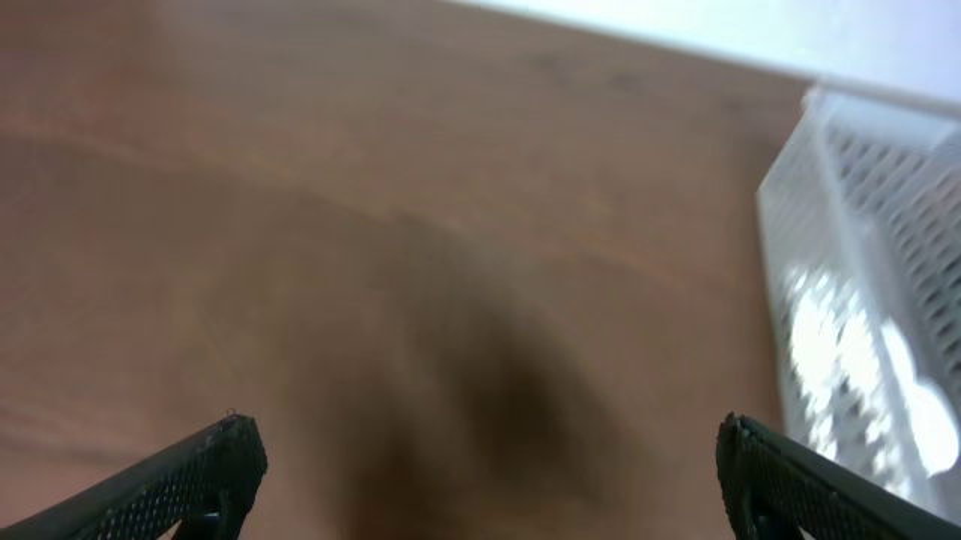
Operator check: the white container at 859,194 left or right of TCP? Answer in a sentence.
With the gripper as reference, the white container at 859,194 sits to the right.

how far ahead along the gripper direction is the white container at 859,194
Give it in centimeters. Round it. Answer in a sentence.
Depth-wise, along the approach, the white container at 859,194 lies in front of the fingers by 31 cm.

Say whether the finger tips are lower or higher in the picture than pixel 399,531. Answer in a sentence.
In the picture, the finger tips appear higher than pixel 399,531.

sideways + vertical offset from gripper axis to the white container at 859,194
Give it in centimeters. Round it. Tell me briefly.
Move the gripper 30 cm right and 4 cm down.

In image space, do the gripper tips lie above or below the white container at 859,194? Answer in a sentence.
The gripper tips appear below the white container at 859,194 in the photo.

